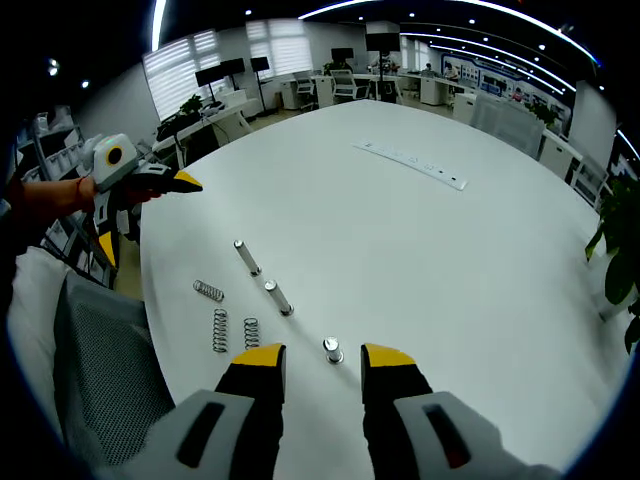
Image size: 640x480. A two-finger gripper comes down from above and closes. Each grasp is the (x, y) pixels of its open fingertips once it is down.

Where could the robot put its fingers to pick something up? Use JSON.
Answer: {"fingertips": [[202, 303], [214, 280]]}

